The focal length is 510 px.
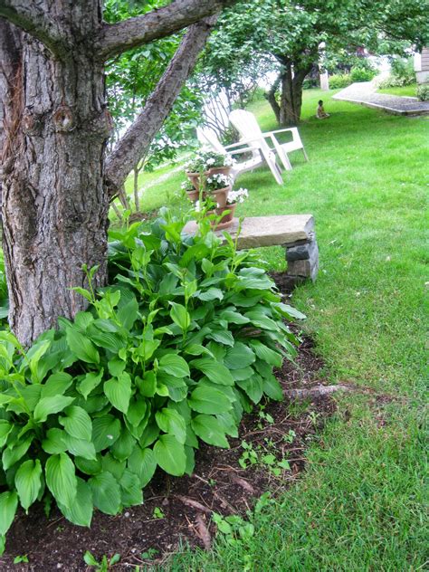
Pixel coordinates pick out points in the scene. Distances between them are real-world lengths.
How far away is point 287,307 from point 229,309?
19.8 inches

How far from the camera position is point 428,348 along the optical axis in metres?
2.78

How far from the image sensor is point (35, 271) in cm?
230

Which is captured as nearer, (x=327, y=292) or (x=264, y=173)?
(x=327, y=292)

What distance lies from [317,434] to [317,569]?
2.22 ft

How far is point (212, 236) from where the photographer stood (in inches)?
110

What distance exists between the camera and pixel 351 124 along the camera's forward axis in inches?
446

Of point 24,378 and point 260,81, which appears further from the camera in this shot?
point 260,81

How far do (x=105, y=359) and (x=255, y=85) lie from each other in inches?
369

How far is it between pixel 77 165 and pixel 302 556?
5.74 feet

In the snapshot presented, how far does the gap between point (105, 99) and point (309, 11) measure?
8946 mm

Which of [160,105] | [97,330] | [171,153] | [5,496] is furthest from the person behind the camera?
[171,153]

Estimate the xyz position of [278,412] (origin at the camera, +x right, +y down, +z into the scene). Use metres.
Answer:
(0.31, 0.61, 2.46)

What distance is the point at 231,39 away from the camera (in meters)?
8.89

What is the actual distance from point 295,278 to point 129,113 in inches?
151

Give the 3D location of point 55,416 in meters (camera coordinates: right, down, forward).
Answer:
(-0.61, 0.50, 1.95)

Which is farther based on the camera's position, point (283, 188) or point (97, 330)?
point (283, 188)

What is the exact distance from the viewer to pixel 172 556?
1.78 m

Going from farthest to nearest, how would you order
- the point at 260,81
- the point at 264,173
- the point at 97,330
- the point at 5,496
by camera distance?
the point at 260,81, the point at 264,173, the point at 97,330, the point at 5,496

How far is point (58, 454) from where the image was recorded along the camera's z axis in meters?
1.78

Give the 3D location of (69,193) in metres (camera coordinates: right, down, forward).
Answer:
(-0.63, -0.41, 2.22)

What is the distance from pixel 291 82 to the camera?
1166 centimetres

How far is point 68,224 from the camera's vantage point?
227 cm
